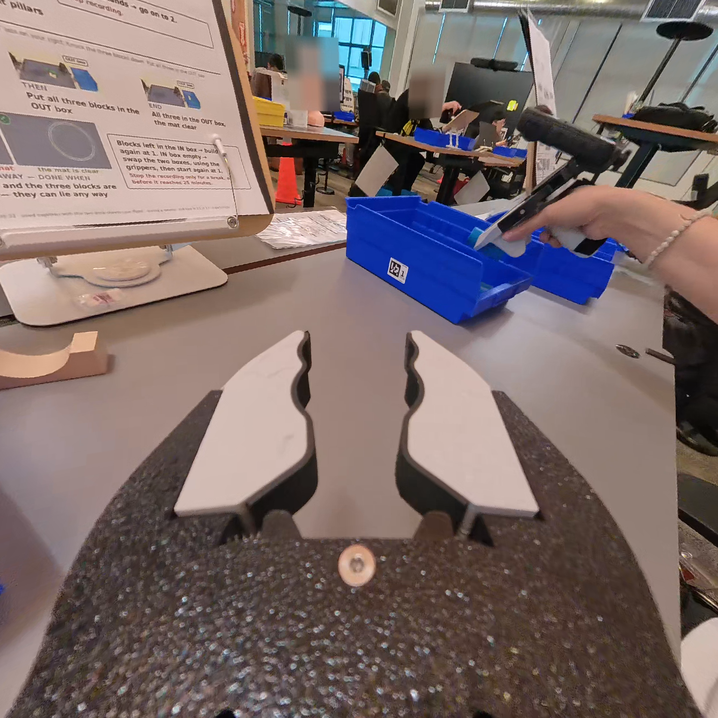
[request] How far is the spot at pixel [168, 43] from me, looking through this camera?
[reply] around 0.298 m
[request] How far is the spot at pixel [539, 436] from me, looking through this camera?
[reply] around 0.077 m
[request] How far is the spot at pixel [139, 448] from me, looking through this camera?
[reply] around 0.235 m
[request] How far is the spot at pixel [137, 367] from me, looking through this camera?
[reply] around 0.296 m
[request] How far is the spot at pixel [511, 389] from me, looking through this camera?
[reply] around 0.365 m
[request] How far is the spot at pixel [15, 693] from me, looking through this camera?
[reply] around 0.139 m
